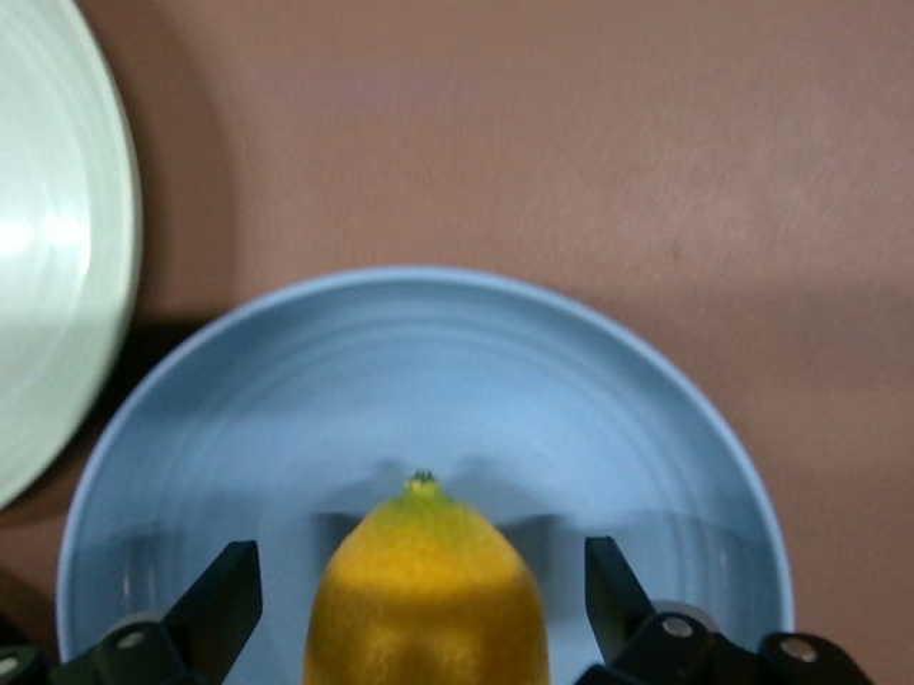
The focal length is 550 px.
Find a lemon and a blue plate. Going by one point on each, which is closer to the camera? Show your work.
Lemon: pixel (426, 585), depth ≈ 12.0 cm
Blue plate: pixel (429, 370), depth ≈ 15.7 cm
Compare the depths: 12.0 < 15.7
Closer: lemon
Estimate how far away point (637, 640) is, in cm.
10.1
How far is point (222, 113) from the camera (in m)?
0.160
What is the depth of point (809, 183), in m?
0.156
